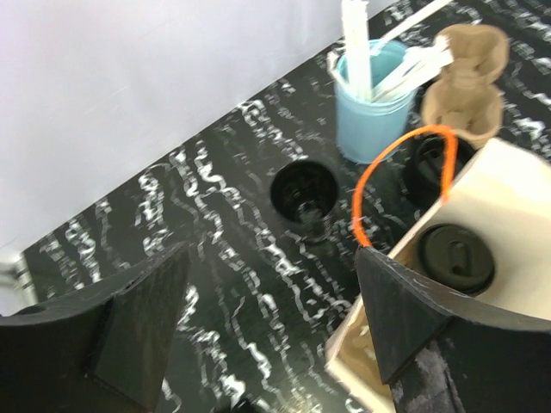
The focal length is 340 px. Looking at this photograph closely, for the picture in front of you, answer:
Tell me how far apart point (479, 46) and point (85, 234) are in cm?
75.2

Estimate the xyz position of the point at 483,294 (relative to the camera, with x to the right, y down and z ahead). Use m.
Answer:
(0.231, 0.095, 0.371)

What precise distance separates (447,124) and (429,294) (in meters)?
0.521

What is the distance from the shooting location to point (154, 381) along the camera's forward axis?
0.111 metres

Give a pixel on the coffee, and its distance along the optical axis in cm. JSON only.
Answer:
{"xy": [456, 255], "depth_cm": 36.8}

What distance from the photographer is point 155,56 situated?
0.470 m

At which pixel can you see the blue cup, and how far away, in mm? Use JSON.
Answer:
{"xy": [369, 116], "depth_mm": 436}

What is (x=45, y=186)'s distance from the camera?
53.5 cm

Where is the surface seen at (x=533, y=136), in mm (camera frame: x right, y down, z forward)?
(403, -115, 521)

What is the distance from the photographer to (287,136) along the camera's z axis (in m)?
0.602

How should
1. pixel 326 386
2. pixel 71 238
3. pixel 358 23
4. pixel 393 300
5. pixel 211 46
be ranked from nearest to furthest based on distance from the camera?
pixel 393 300 < pixel 358 23 < pixel 326 386 < pixel 211 46 < pixel 71 238

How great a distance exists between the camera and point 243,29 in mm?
518

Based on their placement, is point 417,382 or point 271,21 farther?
point 271,21

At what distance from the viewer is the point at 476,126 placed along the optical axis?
502mm

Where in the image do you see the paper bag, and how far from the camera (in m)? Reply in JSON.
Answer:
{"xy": [516, 194], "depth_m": 0.280}

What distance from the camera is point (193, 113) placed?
0.597 metres

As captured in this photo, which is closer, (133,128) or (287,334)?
(287,334)

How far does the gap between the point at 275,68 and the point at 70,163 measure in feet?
1.274

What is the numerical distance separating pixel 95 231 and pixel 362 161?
0.490 metres

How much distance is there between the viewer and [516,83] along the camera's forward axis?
55.7cm

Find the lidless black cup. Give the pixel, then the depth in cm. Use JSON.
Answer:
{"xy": [303, 192], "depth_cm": 48.3}
